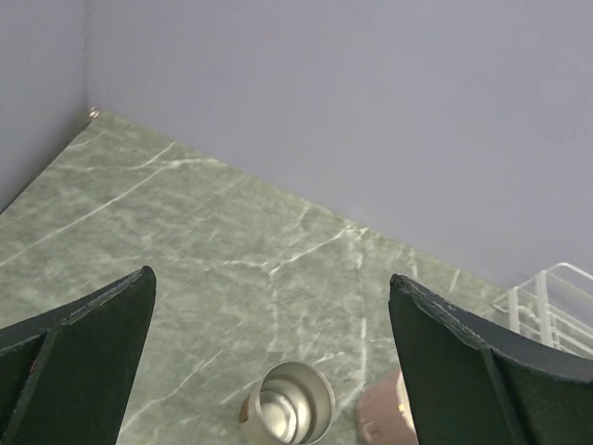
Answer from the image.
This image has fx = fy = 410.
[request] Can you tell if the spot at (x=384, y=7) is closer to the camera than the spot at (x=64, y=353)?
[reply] no
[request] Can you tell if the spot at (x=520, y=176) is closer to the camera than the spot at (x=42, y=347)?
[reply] no
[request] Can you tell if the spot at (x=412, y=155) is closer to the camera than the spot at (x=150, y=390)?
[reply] no
